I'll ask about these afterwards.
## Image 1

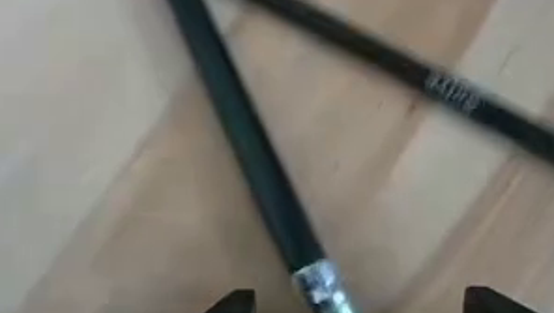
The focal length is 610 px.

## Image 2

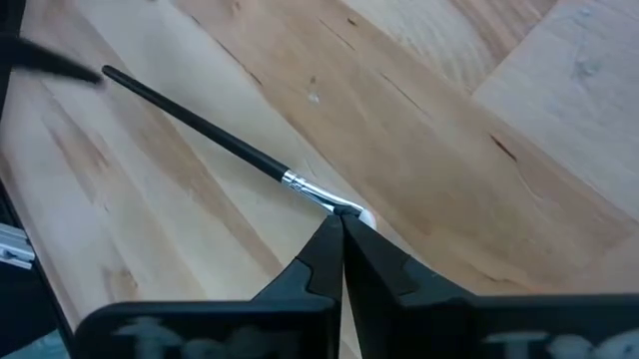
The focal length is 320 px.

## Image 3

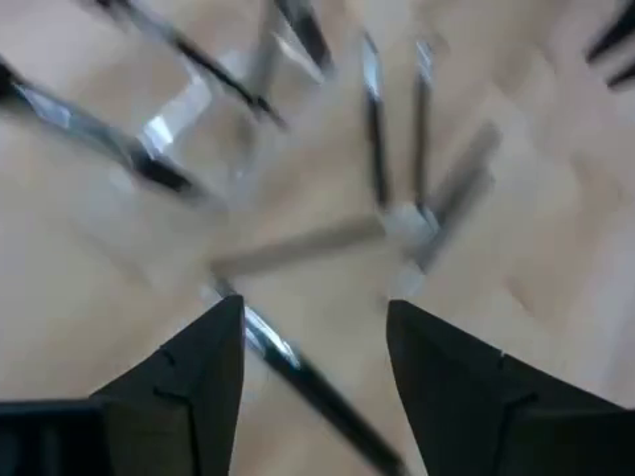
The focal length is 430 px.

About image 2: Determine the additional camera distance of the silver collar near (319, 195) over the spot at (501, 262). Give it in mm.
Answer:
24 mm.
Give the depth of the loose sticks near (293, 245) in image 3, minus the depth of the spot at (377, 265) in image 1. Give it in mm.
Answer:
121 mm.
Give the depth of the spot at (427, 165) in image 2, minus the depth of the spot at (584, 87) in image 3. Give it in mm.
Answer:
-310 mm.
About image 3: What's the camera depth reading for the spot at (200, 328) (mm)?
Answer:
84 mm.
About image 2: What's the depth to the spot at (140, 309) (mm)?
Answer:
34 mm.
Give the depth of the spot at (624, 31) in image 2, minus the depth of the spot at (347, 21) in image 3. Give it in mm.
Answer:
-251 mm.
